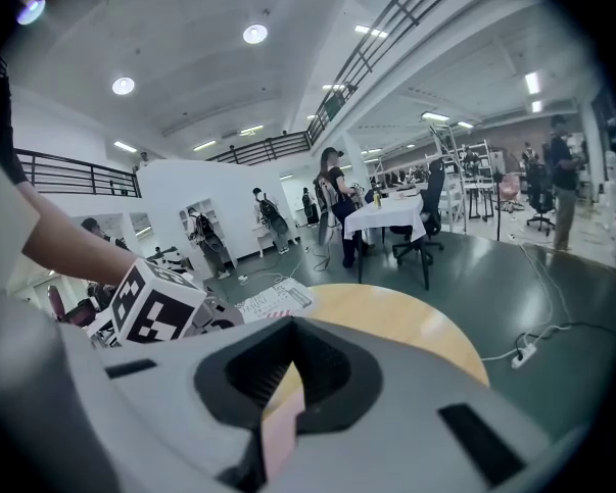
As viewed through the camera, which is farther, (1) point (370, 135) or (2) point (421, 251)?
(1) point (370, 135)

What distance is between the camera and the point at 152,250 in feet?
12.142

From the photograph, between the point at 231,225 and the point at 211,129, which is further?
the point at 211,129

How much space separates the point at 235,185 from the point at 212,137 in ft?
14.051

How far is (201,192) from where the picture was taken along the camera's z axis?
3186 mm

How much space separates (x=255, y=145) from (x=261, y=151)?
0.953 feet

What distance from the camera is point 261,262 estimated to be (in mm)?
3291

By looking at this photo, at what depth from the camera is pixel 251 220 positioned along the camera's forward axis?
3.731m

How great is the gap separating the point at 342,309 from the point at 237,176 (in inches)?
160.72

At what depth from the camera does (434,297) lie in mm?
1066

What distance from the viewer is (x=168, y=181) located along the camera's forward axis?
2823 millimetres

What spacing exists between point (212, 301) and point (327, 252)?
2.667 m

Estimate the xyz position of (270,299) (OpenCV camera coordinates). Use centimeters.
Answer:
(-11.0, 15.8, 43.4)

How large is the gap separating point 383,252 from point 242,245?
10.514ft

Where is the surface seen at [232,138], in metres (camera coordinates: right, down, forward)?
(-3.356, -4.947, 5.624)

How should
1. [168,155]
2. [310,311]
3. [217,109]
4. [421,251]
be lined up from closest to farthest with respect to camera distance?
[310,311], [421,251], [217,109], [168,155]

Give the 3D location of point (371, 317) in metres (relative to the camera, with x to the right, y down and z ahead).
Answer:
(0.143, 0.159, 0.318)

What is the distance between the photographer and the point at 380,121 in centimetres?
326.2

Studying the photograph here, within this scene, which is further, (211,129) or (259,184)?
(211,129)

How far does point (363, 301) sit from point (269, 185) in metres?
3.964

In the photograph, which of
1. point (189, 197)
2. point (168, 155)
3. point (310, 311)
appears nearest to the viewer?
point (310, 311)

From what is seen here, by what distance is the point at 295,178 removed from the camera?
17.119 ft

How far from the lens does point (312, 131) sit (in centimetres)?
453.7
